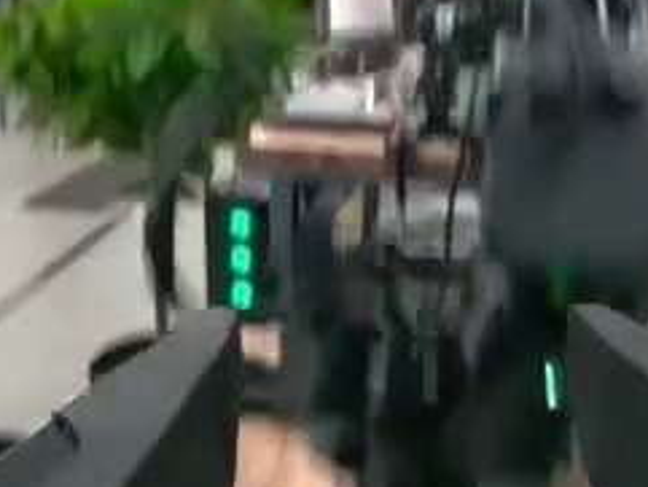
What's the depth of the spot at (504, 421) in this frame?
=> It's about 30.5cm away.
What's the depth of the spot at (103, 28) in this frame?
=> It's about 57.6cm away.
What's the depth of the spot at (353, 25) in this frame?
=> It's about 223.6cm away.
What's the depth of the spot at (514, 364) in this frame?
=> It's about 30.3cm away.
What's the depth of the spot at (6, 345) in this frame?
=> It's about 289.5cm away.
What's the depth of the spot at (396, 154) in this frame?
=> It's about 183.5cm away.
